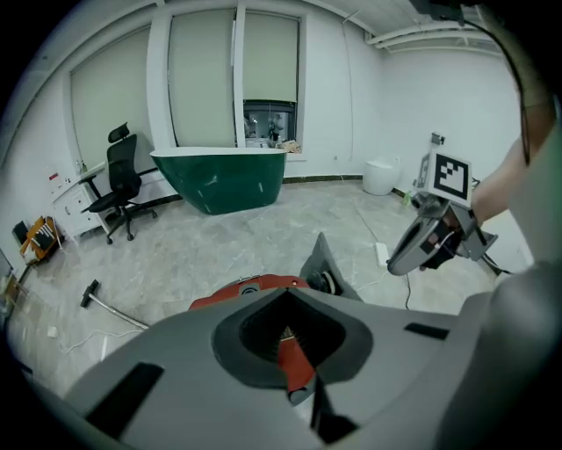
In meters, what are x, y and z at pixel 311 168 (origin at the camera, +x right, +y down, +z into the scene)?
(0.440, -0.870, 1.950)

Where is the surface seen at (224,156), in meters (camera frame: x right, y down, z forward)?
(-0.438, -0.511, 0.883)

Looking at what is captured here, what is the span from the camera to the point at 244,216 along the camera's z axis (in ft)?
3.980

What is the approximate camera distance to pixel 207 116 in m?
1.248

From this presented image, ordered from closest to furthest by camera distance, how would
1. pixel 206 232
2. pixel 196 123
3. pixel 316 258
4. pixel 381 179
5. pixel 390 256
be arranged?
pixel 316 258, pixel 390 256, pixel 206 232, pixel 196 123, pixel 381 179

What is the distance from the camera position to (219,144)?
4.937 feet

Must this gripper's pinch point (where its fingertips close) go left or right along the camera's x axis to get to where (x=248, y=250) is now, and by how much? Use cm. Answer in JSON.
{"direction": "left", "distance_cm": 24.2}

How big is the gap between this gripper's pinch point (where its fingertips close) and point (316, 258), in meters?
0.280

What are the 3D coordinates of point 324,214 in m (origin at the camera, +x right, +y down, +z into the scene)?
(0.404, -0.091, 1.258)

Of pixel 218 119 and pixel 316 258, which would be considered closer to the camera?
pixel 316 258

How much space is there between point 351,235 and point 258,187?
0.913 meters

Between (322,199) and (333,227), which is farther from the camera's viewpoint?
(322,199)

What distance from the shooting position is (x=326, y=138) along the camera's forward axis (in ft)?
5.625

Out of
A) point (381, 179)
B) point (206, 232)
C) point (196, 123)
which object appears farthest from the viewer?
point (381, 179)

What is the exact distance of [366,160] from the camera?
2.076 meters

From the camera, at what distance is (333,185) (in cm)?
196.1

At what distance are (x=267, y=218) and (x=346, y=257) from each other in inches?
28.85

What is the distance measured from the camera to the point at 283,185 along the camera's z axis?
1898mm

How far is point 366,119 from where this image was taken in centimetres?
162.3

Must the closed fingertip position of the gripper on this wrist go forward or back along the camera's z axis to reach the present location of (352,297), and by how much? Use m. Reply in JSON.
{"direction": "forward", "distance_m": 0.128}

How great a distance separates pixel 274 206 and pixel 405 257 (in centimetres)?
128.5

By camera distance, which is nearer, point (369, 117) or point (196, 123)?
point (196, 123)

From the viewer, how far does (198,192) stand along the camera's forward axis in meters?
1.008

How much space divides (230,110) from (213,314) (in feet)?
6.574

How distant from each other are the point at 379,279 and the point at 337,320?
902mm

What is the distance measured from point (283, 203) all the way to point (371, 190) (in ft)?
4.485

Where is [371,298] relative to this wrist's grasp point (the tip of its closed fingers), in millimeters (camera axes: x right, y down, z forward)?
(487, 361, 492)
